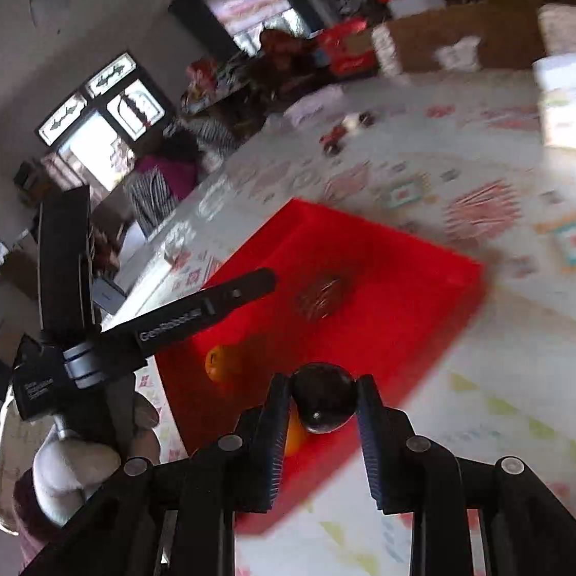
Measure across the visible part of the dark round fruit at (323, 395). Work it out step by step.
Physical span ≈ 2.7 cm
Endpoints: (323, 362), (323, 433)
Span in the image = 433 - 362 = 71 px
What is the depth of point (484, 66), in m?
0.536
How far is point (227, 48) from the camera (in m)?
3.791
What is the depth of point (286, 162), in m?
0.504
